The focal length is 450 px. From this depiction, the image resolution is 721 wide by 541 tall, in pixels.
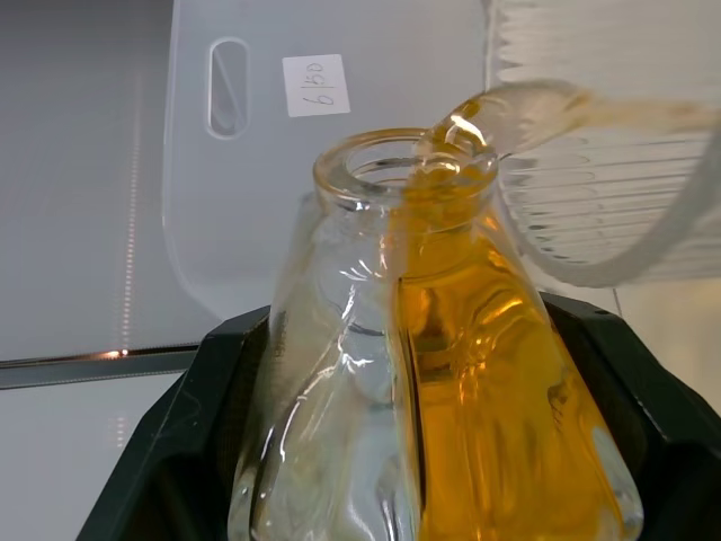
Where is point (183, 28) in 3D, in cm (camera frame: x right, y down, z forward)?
(-12.7, -17.1, 31.4)

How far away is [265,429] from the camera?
0.067 metres

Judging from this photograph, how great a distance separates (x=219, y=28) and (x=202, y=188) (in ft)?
0.427

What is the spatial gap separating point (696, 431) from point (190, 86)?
321 millimetres

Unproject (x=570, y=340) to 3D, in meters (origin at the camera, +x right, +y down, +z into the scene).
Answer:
(0.036, 0.012, 0.076)

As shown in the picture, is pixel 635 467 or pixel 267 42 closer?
pixel 635 467

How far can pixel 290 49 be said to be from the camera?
317 mm

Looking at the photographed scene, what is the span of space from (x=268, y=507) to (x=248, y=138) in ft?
0.859

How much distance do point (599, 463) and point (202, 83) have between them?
0.316 metres

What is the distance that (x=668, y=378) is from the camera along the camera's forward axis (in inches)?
2.58

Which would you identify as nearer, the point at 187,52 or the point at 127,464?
the point at 127,464

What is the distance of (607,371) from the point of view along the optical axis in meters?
0.067

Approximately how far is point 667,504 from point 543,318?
0.102 ft

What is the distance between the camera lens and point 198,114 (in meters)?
0.291

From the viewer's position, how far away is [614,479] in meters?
0.062

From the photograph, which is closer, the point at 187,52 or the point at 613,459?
the point at 613,459

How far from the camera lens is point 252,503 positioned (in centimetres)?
6.3

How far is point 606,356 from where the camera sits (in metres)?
0.069

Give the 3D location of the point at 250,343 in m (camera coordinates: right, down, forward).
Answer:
(-0.019, 0.013, 0.075)

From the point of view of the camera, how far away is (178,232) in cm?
27.2
